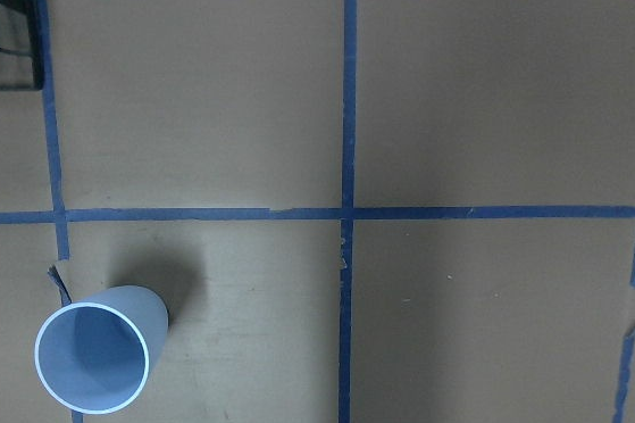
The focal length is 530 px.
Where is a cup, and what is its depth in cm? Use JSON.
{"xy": [98, 348], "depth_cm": 43.1}
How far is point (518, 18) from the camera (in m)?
0.400
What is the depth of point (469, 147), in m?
0.420
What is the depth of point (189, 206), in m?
0.437
